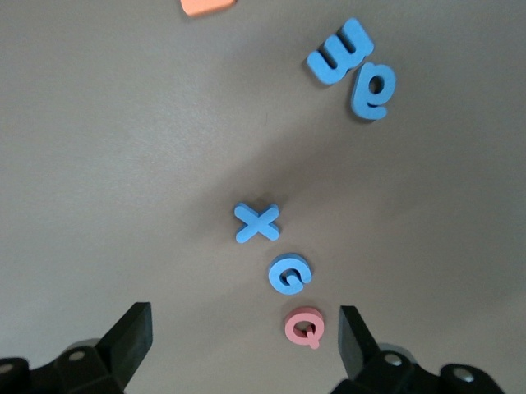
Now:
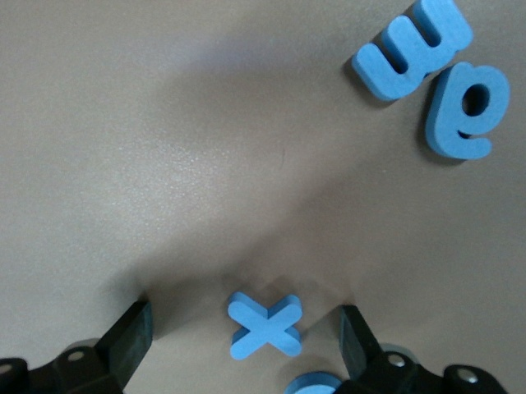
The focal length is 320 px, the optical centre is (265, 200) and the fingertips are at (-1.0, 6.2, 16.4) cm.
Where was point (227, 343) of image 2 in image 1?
[234, 233]
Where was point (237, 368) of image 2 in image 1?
[240, 250]
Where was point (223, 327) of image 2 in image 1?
[231, 224]
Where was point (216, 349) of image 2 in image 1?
[227, 238]
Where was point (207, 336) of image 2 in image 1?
[222, 230]
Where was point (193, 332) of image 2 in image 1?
[213, 228]
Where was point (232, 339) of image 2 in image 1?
[237, 231]
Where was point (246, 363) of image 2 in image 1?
[245, 245]
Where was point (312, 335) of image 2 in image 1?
[285, 228]
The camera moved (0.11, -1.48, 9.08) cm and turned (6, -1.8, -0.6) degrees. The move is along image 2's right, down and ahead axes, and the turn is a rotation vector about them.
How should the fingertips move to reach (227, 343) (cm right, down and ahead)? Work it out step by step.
Match in image 1: (234, 233)
Lens distortion: small
Without the rotation = (234, 233) rotated by (-6, 1.8, 0.6) degrees = (243, 267)
Shift in y = 267 - 343 = -76 px
Pixels from centre = 267 - 200 = 67 px
Depth = (focal length * move down - pixels from centre * move ahead) / shift = (320 * (-1.48) - 67 * 9.08) / (-76) = (-473.6 - 608.36) / (-76) = -1081.96 / (-76) = 14.2 cm
Right of the camera = (x - centre x) * depth / focal length = (227 - 265) * 14.2 / 320 = -1.7 cm
Down from the camera = (y - centre y) * depth / focal length = (343 - 200) * 14.2 / 320 = 6.3 cm
From the fingertips = (right, down, depth) - fingertips = (-1.7, 6.3, 14.2) - (-1.0, 6.2, 16.4) = (-0.7, 0.1, -2.2) cm
Would closing now pinch that exact spot? yes
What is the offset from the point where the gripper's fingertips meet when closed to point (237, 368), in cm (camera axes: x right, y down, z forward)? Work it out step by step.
Match in image 1: (240, 250)
Lens distortion: small
Without the rotation = (240, 250) rotated by (-6, 1.8, 0.6) degrees = (249, 285)
Shift in y = 285 - 368 = -83 px
Pixels from centre = 285 - 200 = 85 px
Depth = (focal length * move down - pixels from centre * move ahead) / shift = (320 * (-1.48) - 85 * 9.08) / (-83) = (-473.6 - 771.8) / (-83) = -1245.4 / (-83) = 15.0 cm
Right of the camera = (x - centre x) * depth / focal length = (237 - 265) * 15.0 / 320 = -1.3 cm
Down from the camera = (y - centre y) * depth / focal length = (368 - 200) * 15.0 / 320 = 7.9 cm
From the fingertips = (right, down, depth) - fingertips = (-1.3, 7.9, 15.0) - (-1.0, 6.2, 16.4) = (-0.3, 1.7, -1.4) cm
Would closing now pinch that exact spot? maybe
